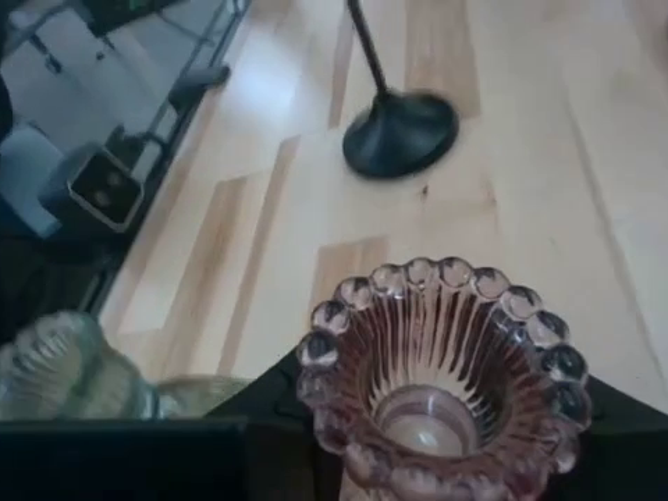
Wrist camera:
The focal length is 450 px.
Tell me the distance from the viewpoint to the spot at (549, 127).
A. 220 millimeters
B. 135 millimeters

A. 220 millimeters

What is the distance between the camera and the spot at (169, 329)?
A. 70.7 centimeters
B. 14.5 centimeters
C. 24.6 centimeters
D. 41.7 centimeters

C. 24.6 centimeters

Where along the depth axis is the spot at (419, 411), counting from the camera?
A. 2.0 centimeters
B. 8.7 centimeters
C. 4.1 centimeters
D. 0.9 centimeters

B. 8.7 centimeters

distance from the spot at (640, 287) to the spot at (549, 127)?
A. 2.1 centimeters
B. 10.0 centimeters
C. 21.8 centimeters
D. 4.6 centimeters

B. 10.0 centimeters

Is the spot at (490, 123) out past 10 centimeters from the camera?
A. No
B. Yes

B. Yes

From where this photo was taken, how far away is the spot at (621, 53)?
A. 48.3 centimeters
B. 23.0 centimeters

B. 23.0 centimeters

